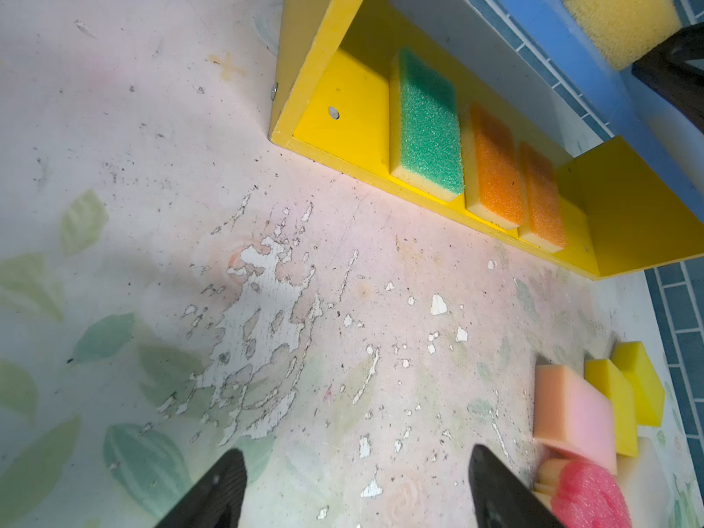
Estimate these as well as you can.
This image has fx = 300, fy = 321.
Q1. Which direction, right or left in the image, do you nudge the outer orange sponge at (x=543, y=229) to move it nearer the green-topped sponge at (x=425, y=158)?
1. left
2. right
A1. 1.

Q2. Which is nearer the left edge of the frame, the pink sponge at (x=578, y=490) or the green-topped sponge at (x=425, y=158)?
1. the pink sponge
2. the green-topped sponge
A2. 2.

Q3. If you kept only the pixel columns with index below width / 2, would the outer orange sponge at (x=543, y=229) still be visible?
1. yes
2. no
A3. 2.

